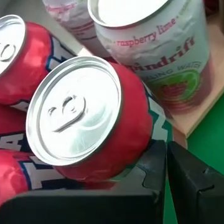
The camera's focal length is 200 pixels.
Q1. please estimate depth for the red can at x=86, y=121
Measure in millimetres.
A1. Approximately 91 millimetres.

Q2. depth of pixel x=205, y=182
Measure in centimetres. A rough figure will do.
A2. Approximately 6 centimetres.

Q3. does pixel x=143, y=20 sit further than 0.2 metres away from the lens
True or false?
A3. False.

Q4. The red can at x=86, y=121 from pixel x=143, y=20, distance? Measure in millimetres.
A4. Approximately 53 millimetres.

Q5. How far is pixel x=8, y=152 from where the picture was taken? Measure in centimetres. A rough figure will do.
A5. Approximately 13 centimetres.

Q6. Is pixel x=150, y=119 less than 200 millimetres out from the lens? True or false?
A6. True.

